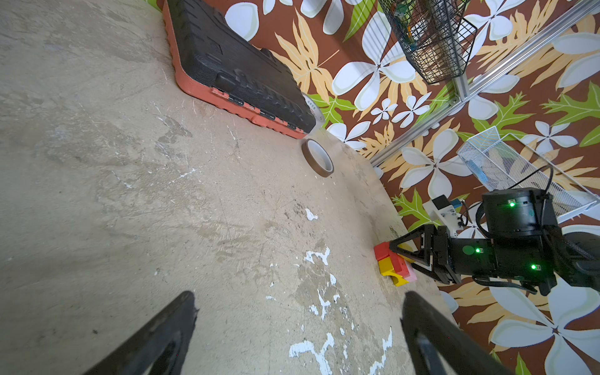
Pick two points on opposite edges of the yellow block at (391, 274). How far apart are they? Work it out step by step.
Real size ≈ 6.2 cm
Opposite edges: (380, 260), (400, 285)
Apparent size = √((400 − 380)² + (285 − 260)²) = 32 px
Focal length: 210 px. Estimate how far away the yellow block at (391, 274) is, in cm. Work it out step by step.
Depth = focal length × real size ÷ apparent size = 210 × 6.2 ÷ 32 = 40.7 cm
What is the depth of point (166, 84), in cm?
27.1
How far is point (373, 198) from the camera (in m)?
0.656
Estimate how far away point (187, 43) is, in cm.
26.5
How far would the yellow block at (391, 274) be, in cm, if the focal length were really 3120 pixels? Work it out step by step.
Depth = focal length × real size ÷ apparent size = 3120 × 6.2 ÷ 32 = 604.5 cm
